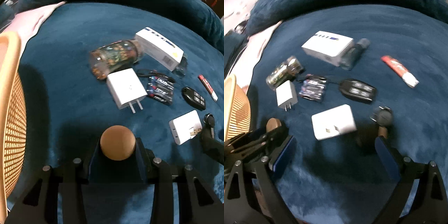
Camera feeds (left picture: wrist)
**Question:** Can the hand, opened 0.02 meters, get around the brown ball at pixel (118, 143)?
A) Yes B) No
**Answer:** B)

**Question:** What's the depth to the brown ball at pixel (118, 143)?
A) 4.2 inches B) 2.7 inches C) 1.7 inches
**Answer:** A)

